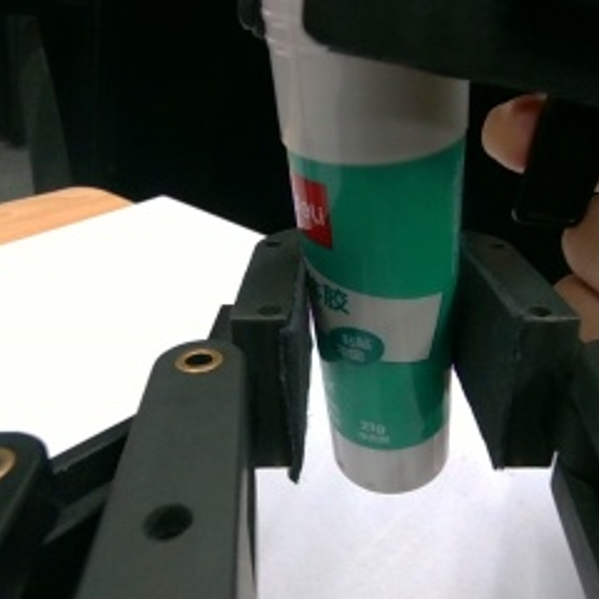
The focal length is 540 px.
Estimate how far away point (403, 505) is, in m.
0.255
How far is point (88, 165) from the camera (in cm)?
131.7
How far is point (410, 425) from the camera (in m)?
0.099
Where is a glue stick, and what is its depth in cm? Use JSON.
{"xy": [373, 116], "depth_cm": 7.1}
